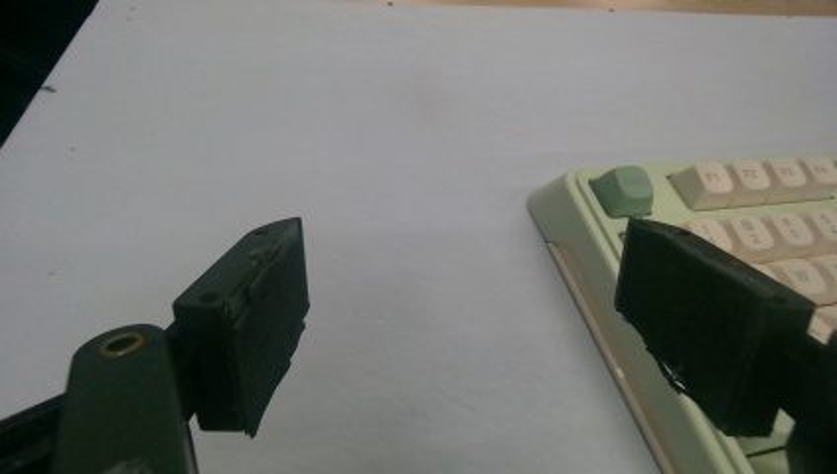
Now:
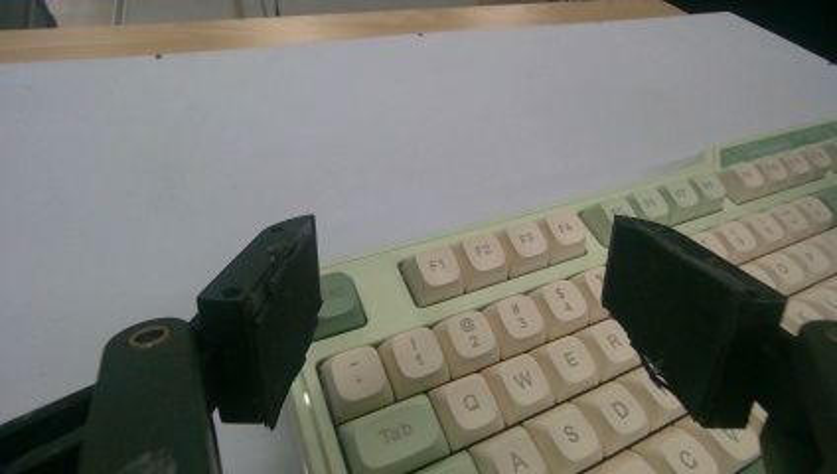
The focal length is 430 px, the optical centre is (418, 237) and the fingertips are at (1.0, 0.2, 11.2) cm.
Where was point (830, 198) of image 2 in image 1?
out of view
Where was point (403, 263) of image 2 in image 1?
[674, 175]
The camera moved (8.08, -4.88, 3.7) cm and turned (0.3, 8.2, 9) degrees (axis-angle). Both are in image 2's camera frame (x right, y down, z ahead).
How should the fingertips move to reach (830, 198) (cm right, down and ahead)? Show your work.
Match in image 1: out of view, so can't triangulate
Depth ≈ 20.8 cm
Right of the camera ≈ 20.1 cm
Down from the camera ≈ -1.9 cm
From the fingertips = (right, down, depth) − fingertips = (20.1, -1.9, 20.8) − (1.0, 0.2, 11.2) = (19.1, -2.1, 9.6) cm
Is that point where the fingertips would close? no
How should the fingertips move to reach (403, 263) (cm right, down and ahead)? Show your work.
Match in image 1: (674, 175)
Lens distortion: small
Without the rotation = (674, 175) rotated by (-0.3, -8.2, -9) degrees = (585, 149)
Shift in x = 585 − 403 = 182 px
Pixels from centre = 585 − 418 = 167 px
Depth = (focal length × move right − pixels from centre × move ahead) ÷ shift = (430 × 8.08 − 167 × 3.7) ÷ 182 = (3474.4 − 617.9) ÷ 182 = 2856.5 ÷ 182 = 15.7 cm
Right of the camera = (x − centre x) × depth ÷ focal length = (403 − 418) × 15.7 ÷ 430 = -0.5 cm
Down from the camera = (y − centre y) × depth ÷ focal length = (263 − 237) × 15.7 ÷ 430 = 0.9 cm
From the fingertips = (right, down, depth) − fingertips = (-0.5, 0.9, 15.7) − (1.0, 0.2, 11.2) = (-1.5, 0.7, 4.5) cm
Is that point where the fingertips would close? no
